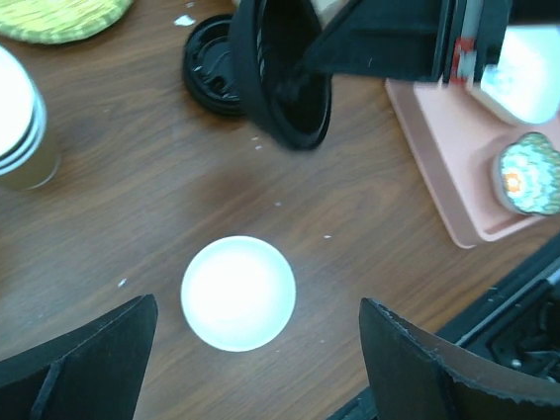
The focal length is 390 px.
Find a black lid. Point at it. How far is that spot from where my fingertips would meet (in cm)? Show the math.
Where the fingertips would meet: pixel (256, 304), depth: about 14.8 cm
Black lid: pixel (208, 76), depth: about 37.0 cm
Forward = object depth - fingertip depth = 37.0 - 14.8 = 22.2 cm
Right of the fingertips: about -5.9 cm
Down from the fingertips: about -18.2 cm
Straight-line distance = sqrt(forward^2 + right^2 + down^2) = sqrt(22.2^2 + (-5.9)^2 + (-18.2)^2) = 29.3 cm
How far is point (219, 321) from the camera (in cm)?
29.8
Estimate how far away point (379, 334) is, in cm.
12.0
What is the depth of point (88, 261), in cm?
35.5
